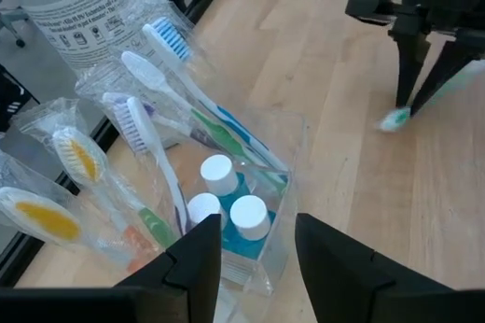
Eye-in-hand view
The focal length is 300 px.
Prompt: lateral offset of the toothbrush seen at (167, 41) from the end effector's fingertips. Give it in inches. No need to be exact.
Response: Left: 2 inches

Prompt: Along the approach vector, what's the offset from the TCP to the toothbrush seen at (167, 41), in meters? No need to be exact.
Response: 0.09 meters

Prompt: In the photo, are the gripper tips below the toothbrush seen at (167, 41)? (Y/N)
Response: Y

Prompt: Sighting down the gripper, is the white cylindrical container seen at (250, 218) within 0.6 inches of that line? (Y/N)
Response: N

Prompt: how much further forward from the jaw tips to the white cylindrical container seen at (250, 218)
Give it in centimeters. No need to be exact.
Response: 6 centimeters

